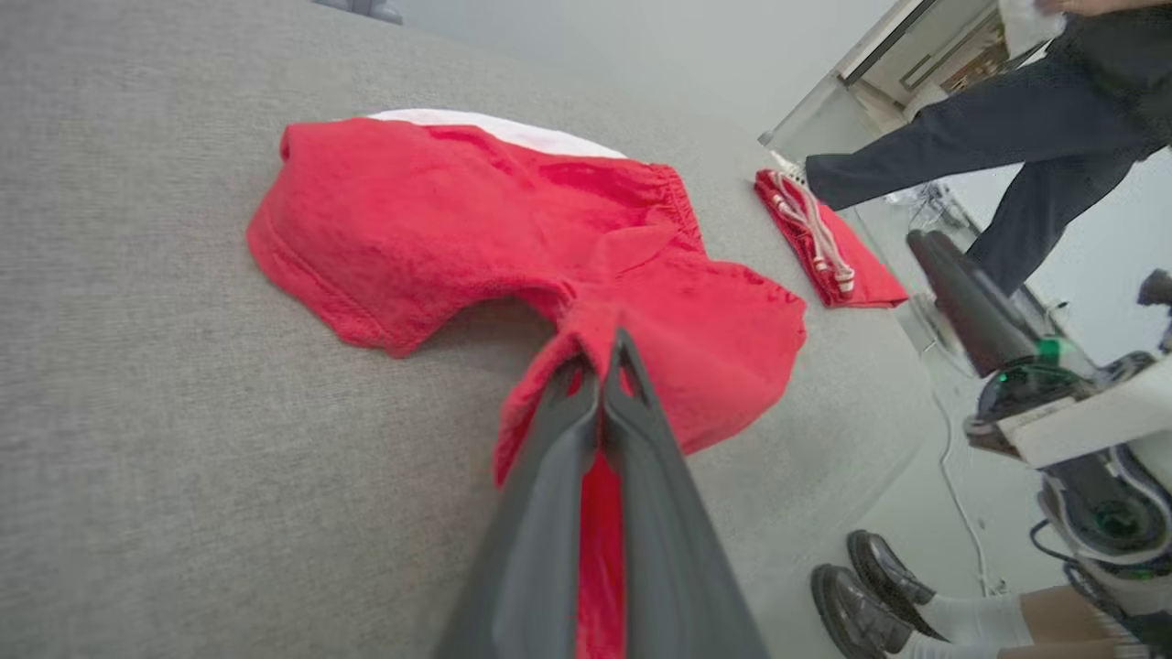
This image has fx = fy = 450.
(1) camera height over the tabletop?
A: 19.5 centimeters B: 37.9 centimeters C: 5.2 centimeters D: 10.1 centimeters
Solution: A
